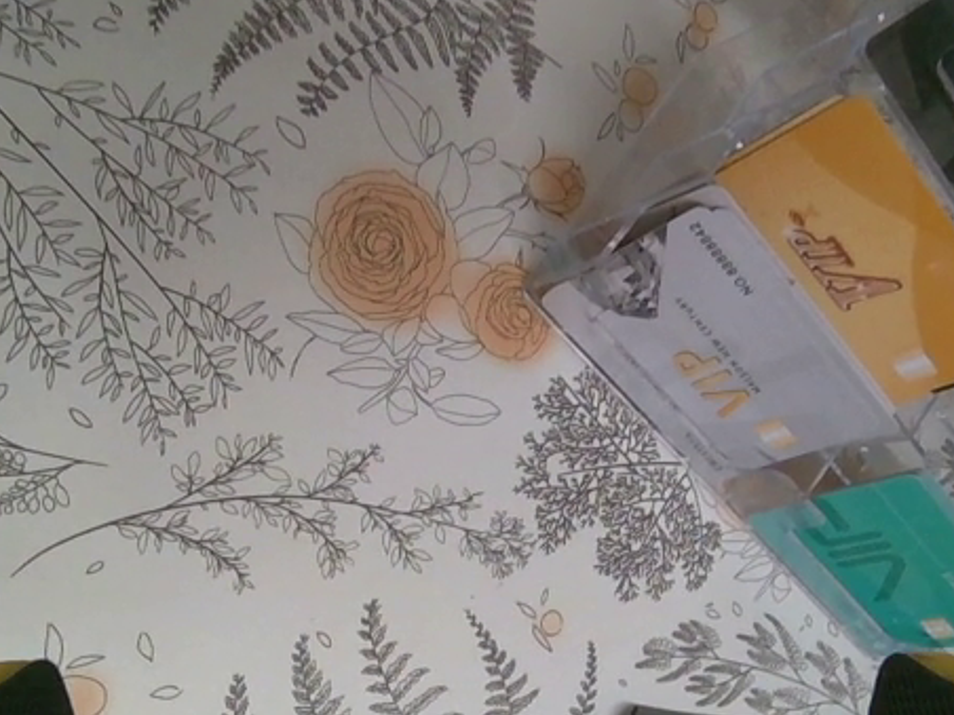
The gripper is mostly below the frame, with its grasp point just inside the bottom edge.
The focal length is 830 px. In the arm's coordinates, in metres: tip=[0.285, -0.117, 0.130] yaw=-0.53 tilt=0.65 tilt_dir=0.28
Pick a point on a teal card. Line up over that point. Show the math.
Teal card: pixel (889, 553)
Going straight down, the gripper lands at: (238, 543)
Offset right in the picture ~ 0.193 m
Offset up in the picture ~ -0.015 m
Picture right, in the arm's axes = (cos(yaw), sin(yaw)) = (cos(-0.53), sin(-0.53)) = (0.863, -0.506)
Picture up, in the arm's axes = (-sin(yaw), cos(yaw)) = (0.506, 0.863)
Move = offset right * picture right + offset up * picture up = 0.193 * (0.863, -0.506) + (-0.015) * (0.506, 0.863) = (0.159, -0.111) m
Goal = tip + move = (0.285, -0.117) + (0.159, -0.111) = (0.444, -0.228) m
Distance to move = sqrt(0.159**2 + (-0.111)**2) = 0.194 m
Lined up before the move (within 0.02 m)? 0.194 >= 0.02, so no
